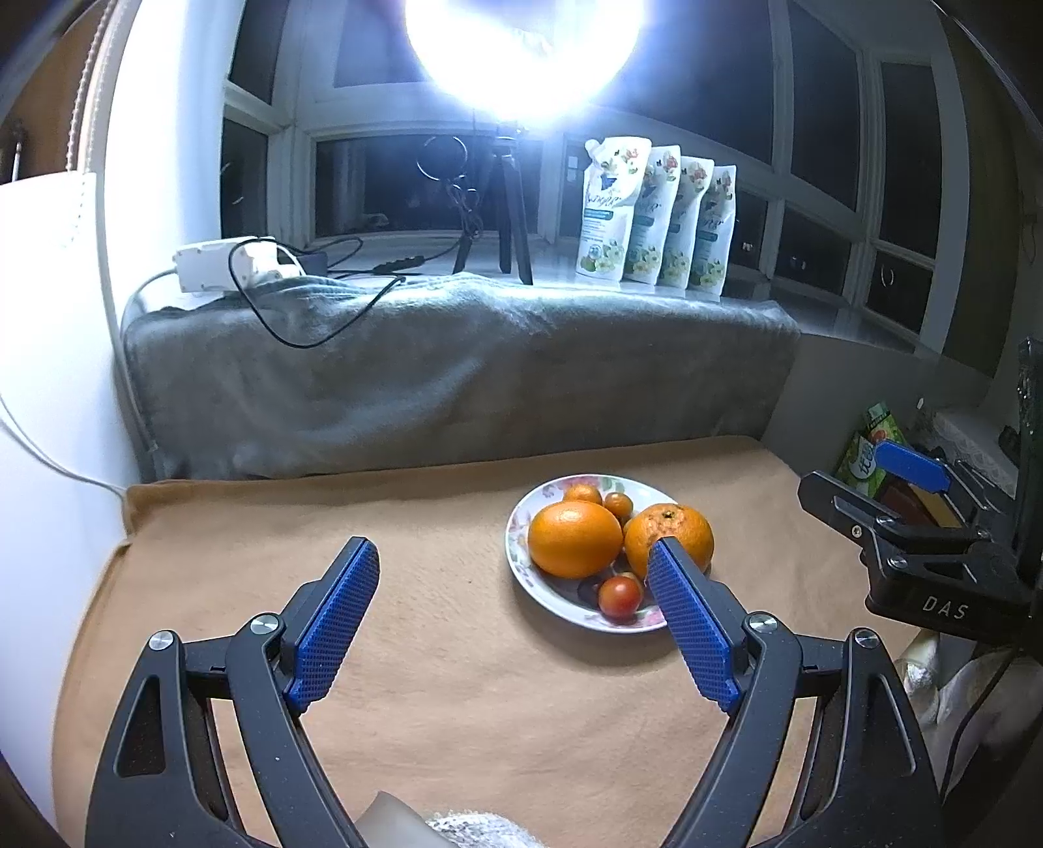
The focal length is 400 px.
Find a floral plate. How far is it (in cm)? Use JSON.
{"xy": [555, 593], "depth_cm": 29.0}
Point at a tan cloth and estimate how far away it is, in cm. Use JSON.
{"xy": [465, 699], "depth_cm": 22.4}
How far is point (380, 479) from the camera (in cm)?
39.4
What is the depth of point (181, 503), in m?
0.320
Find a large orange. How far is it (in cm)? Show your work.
Position in the image: (573, 537)
Edge pixels: (528, 540), (622, 540)
Apparent size = 622 − 528 = 94 px
Real size ≈ 7.3 cm
Depth = focal length × real size ÷ apparent size = 400 × 7.3 ÷ 94 = 31.1 cm
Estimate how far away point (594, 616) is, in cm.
26.6
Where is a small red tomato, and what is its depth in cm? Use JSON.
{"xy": [620, 596], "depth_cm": 25.9}
